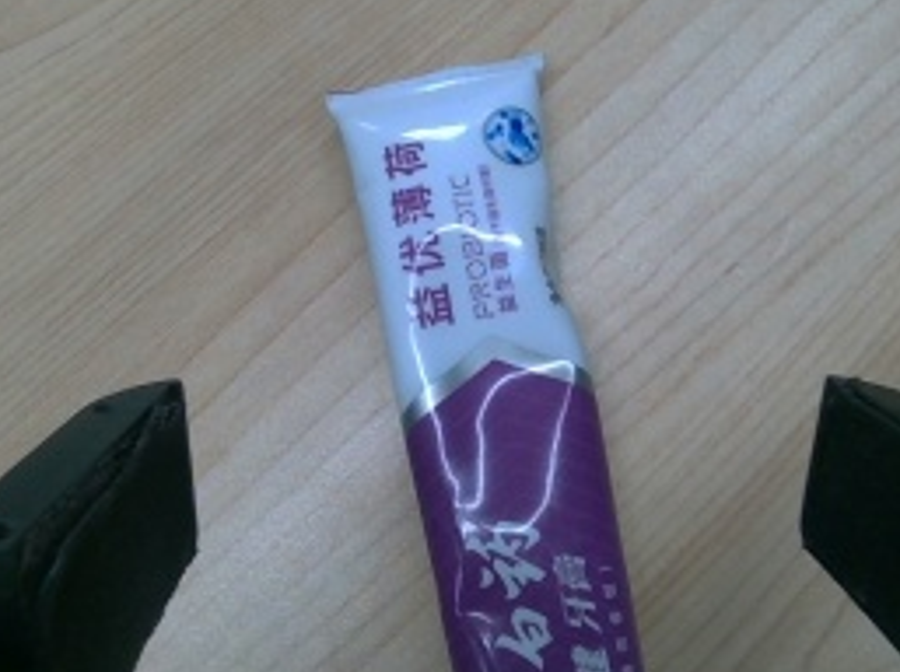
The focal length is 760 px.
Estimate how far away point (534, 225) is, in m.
0.146
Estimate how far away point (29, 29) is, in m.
0.191
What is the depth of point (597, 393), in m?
0.154
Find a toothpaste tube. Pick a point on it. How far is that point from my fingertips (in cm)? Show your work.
Where the fingertips would meet: pixel (482, 425), depth ≈ 11.4 cm
Toothpaste tube: pixel (446, 145), depth ≈ 15.0 cm
Forward = object depth - fingertip depth = 15.0 - 11.4 = 3.6 cm
Right of the fingertips ≈ -0.4 cm
Down from the fingertips ≈ -5.3 cm
Distance = √(forward² + right² + down²) = √(3.6² + (-0.4)² + (-5.3)²) = 6.4 cm
